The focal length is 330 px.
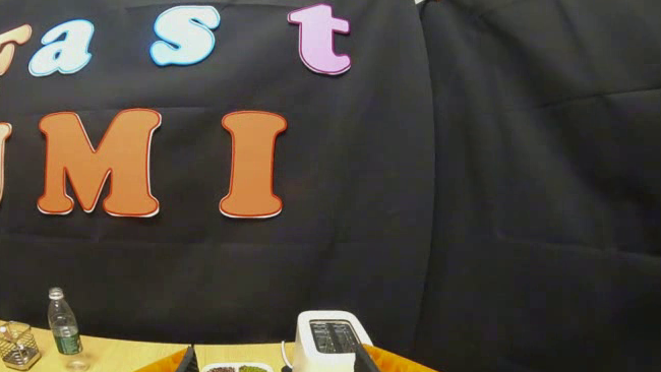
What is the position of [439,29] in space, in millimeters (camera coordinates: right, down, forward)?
(411, -623, 994)

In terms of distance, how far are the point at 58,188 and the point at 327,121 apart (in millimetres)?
760

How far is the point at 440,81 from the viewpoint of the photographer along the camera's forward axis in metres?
0.990

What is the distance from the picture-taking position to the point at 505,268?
0.745m

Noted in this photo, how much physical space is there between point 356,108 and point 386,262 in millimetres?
499

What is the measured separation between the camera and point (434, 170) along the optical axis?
0.970 metres

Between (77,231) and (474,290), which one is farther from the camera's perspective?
(474,290)

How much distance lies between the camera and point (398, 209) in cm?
91.8

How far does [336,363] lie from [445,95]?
0.913 metres

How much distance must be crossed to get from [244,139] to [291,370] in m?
0.626

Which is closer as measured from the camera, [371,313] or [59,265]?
[59,265]

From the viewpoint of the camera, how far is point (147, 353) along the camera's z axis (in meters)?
0.576

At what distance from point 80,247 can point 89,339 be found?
11.16 inches

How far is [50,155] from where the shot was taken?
0.628 metres

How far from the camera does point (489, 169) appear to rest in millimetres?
835

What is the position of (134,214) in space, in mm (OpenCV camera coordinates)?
(-483, 76, 705)

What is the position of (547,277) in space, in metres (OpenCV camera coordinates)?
(0.549, 0.233, 0.645)

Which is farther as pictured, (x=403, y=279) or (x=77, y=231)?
(x=403, y=279)

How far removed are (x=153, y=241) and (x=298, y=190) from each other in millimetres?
402

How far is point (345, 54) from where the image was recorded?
914 millimetres

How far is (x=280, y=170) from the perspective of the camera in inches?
32.57
